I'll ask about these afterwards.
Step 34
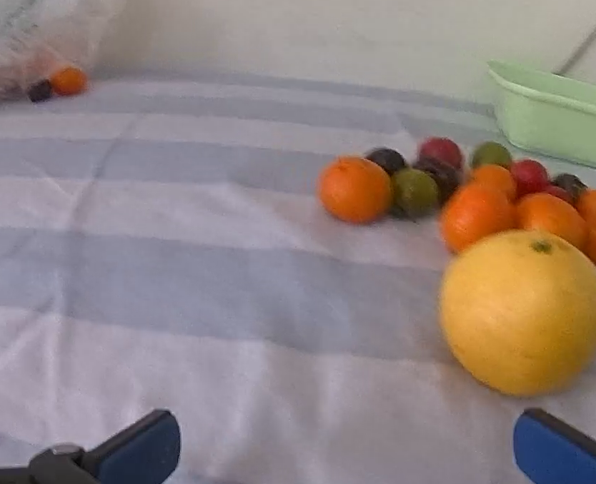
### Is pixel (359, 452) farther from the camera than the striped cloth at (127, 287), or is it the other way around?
The striped cloth at (127, 287).

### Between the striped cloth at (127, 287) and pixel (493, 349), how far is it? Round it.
6in.

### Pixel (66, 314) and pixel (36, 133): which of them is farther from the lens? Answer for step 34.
Pixel (36, 133).

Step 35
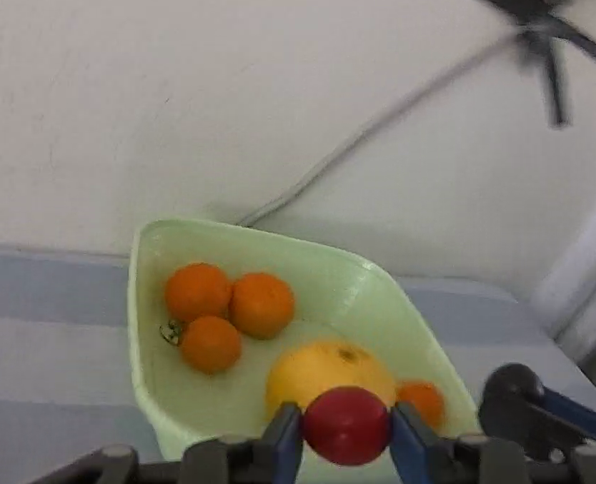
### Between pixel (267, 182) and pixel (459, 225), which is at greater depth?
Pixel (459, 225).

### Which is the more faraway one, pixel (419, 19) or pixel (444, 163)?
Pixel (444, 163).

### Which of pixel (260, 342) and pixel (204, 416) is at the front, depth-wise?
Pixel (204, 416).

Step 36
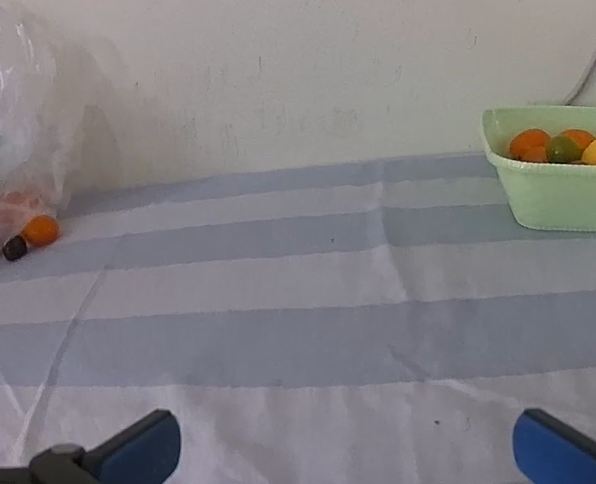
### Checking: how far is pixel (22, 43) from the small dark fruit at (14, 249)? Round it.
8in.

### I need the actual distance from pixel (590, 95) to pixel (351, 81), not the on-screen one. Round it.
9in.

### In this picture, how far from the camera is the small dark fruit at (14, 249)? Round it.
17in.

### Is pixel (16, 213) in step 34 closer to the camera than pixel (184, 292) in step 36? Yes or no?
Yes.

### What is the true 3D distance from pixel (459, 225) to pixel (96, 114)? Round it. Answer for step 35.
13in.

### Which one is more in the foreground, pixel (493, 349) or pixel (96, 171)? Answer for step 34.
Pixel (493, 349).

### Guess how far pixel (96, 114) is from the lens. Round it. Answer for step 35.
11in.

